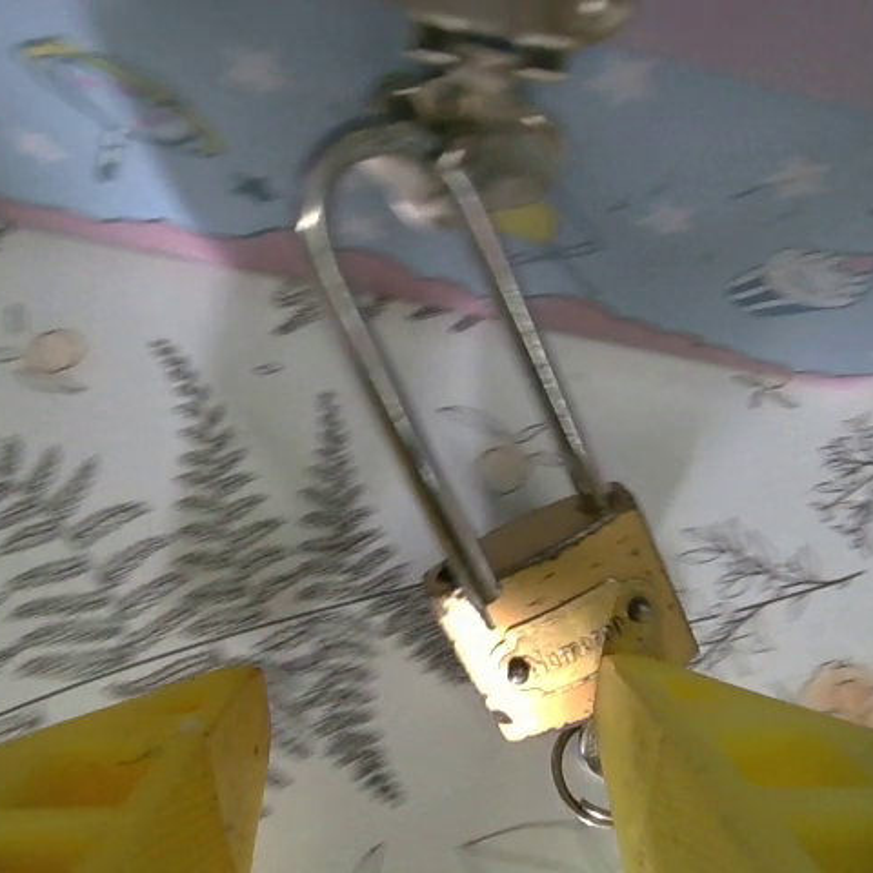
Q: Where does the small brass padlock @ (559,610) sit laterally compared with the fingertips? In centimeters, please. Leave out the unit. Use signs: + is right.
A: +1.6
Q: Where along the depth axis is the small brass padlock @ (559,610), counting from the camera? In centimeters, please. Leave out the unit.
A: 9.3
